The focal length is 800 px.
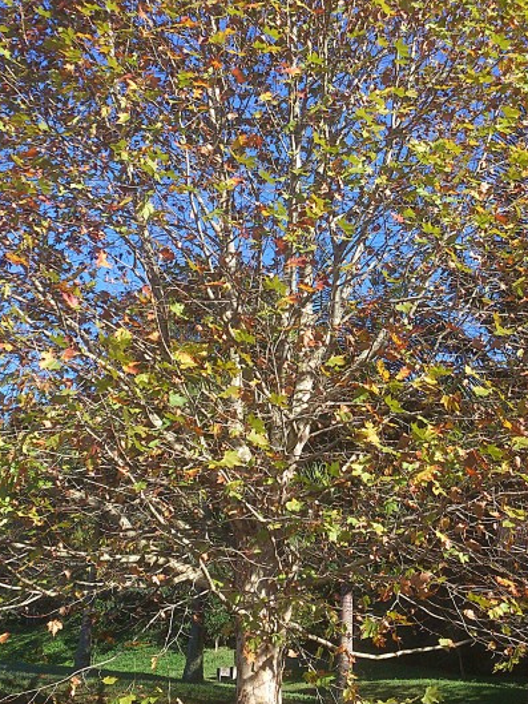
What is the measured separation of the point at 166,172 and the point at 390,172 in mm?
2055

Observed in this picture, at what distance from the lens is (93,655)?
24.4 metres

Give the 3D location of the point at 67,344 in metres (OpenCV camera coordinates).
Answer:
(-1.68, -0.08, 6.94)

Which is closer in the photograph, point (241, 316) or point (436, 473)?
point (436, 473)

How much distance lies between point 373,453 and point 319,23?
4.31 m

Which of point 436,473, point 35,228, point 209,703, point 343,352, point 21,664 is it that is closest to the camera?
point 436,473

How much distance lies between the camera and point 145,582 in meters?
8.01

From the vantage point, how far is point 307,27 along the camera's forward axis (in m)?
7.87

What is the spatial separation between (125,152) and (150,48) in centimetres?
187

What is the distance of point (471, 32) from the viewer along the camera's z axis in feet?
24.9

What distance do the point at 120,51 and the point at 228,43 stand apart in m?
1.10

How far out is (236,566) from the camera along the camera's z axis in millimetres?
7858

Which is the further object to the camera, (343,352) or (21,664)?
(21,664)

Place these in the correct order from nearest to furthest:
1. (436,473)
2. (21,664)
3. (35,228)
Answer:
(436,473) < (35,228) < (21,664)

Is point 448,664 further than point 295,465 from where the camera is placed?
Yes

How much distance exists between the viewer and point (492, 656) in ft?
68.7

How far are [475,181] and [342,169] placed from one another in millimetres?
1213

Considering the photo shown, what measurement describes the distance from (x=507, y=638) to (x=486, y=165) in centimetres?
432

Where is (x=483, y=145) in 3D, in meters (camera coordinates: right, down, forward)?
(2.12, -1.99, 7.45)

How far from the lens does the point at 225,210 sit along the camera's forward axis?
7.32 m

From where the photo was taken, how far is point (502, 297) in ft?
26.2

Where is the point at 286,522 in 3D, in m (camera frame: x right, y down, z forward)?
(0.19, 1.34, 6.48)

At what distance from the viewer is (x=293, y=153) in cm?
780
